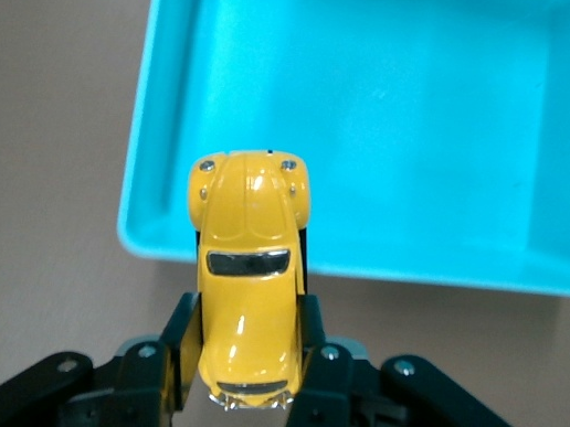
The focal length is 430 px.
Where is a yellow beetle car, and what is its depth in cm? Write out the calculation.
Position in the image: (249, 195)
Endpoints: (247, 151), (255, 406)
Apparent size = sqrt((255 - 247)^2 + (406 - 151)^2) = 255 px
True size: about 9.2 cm
Distance = focal length * true size / apparent size = 430 * 9.2 / 255 = 15.5 cm
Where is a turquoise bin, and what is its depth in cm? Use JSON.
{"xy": [430, 46], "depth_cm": 34.6}
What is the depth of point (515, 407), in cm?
34.9
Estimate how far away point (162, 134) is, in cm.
26.1
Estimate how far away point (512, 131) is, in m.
0.358
